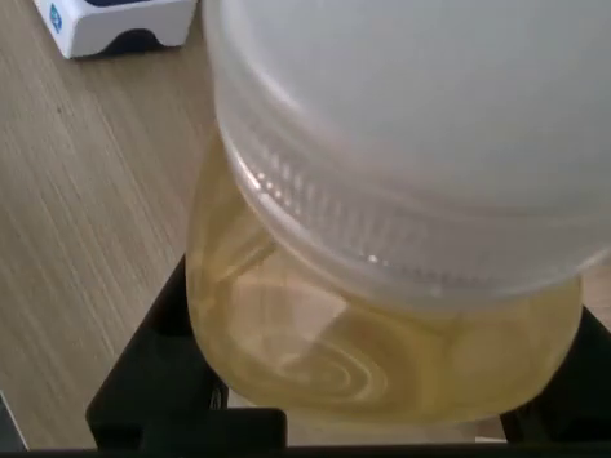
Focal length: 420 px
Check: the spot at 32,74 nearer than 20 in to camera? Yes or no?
Yes.

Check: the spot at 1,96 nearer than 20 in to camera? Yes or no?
Yes.

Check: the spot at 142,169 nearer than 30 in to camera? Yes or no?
Yes.

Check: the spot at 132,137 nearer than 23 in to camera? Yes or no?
Yes.

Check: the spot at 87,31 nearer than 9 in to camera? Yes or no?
No.

